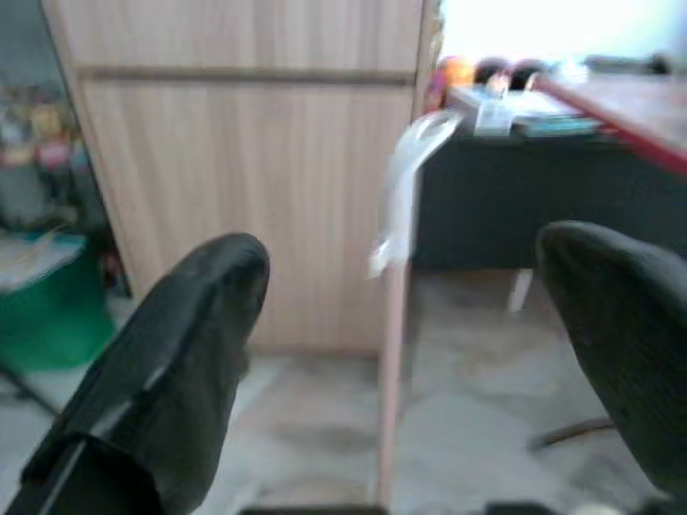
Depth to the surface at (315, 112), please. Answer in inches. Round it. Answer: 29 inches
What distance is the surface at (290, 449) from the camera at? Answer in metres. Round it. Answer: 0.91 metres
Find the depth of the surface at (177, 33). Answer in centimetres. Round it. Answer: 66 centimetres
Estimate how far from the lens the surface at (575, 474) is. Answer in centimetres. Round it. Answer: 88 centimetres
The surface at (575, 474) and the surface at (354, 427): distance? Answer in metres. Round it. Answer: 0.45 metres
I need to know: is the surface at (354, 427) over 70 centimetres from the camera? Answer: yes
